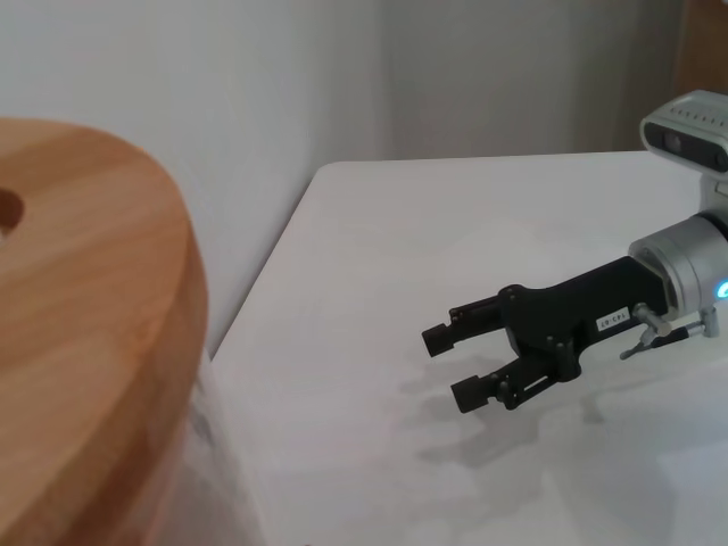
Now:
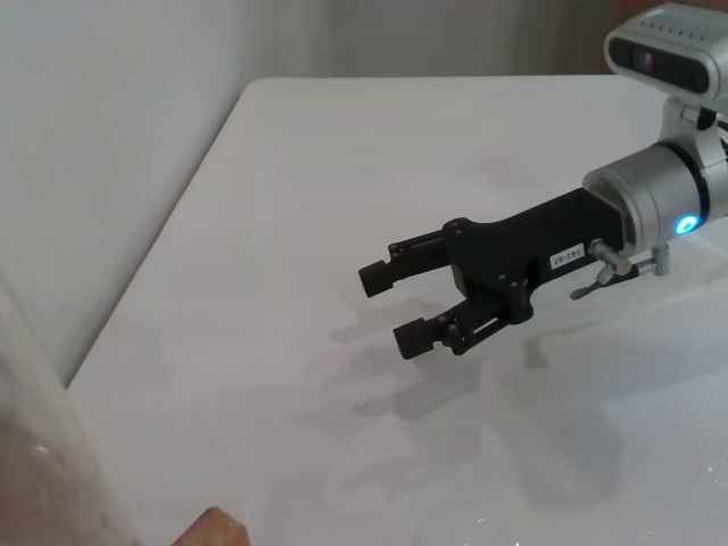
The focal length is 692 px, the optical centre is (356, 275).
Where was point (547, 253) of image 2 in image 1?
[594, 316]
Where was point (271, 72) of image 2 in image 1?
[341, 154]
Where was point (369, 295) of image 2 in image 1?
[431, 354]
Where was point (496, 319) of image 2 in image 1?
[546, 377]
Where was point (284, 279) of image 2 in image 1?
[356, 340]
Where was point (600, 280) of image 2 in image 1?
[643, 341]
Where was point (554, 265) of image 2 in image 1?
[601, 328]
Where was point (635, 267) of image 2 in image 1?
[682, 329]
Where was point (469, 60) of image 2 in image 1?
[527, 137]
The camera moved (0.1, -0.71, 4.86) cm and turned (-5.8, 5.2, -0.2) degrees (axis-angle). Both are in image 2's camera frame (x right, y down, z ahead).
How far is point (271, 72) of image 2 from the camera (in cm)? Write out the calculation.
In image 1: (341, 154)
Lens distortion: small
With the camera's turn undone = (341, 154) rotated by (5.8, -5.2, 0.2) degrees = (277, 79)
Disparity in y = 79 - 72 = 7 px, too small to triangulate
Depth by eye: about 84.3 cm
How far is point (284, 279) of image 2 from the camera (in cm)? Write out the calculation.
In image 1: (356, 340)
Lens distortion: small
With the camera's turn undone = (356, 340) rotated by (5.8, -5.2, 0.2) degrees = (293, 270)
Disparity in x = 293 - 284 = 9 px, too small to triangulate
Depth by eye: about 49.5 cm
